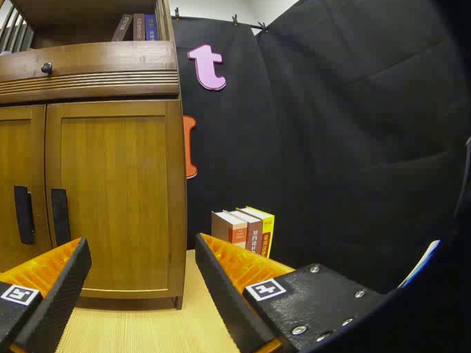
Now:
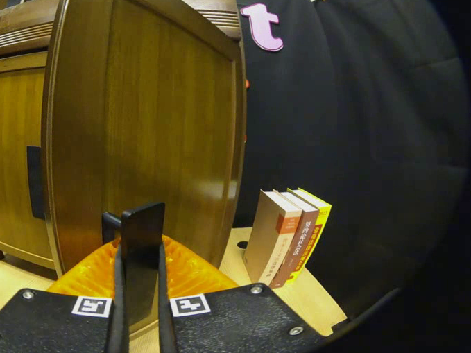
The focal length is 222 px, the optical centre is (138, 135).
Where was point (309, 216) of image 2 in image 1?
[254, 225]
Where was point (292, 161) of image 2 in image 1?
[241, 185]
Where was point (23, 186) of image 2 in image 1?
[9, 220]
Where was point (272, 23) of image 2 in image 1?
[216, 62]
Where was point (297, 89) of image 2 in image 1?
[239, 121]
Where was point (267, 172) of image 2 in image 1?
[213, 199]
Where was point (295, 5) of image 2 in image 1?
[239, 42]
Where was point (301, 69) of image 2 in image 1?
[242, 102]
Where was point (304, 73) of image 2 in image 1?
[246, 106]
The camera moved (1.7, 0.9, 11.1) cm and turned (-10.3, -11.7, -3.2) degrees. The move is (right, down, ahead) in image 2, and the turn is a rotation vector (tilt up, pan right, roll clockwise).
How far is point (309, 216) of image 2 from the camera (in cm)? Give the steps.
In image 1: (254, 225)
Lens distortion: too large to triangulate
Estimated depth ≈ 34.6 cm
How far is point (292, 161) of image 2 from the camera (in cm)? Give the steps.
In image 1: (241, 185)
Lens distortion: too large to triangulate
Estimated depth ≈ 80.5 cm
